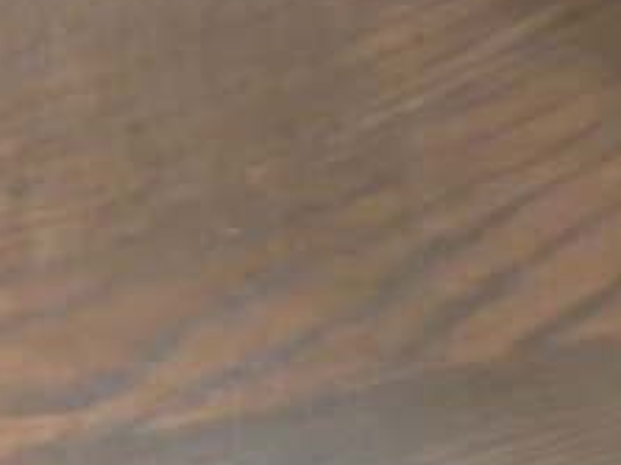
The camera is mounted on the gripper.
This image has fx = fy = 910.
the point at column 179, row 37 range from camera: 358 mm
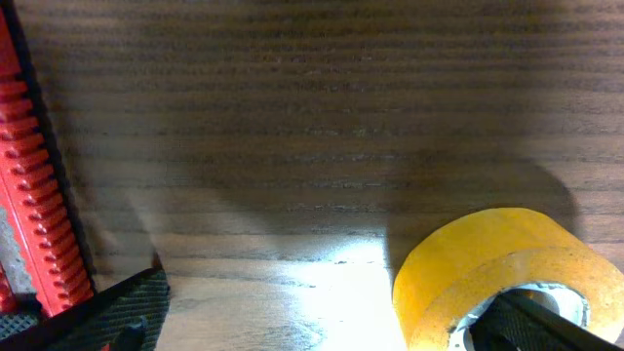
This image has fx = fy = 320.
the point at column 214, row 55 range from camera: 73 mm
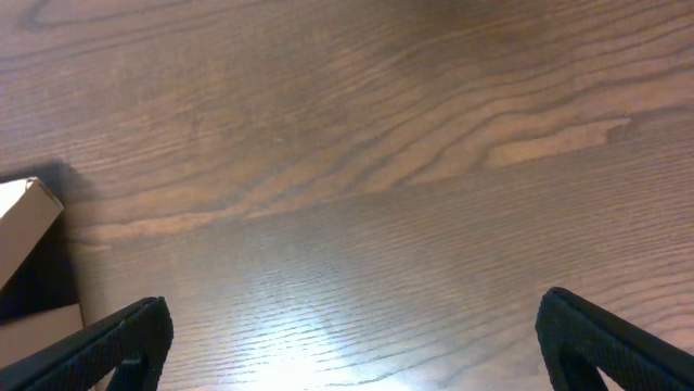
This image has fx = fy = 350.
the point at column 622, row 234 range from camera: 292 mm
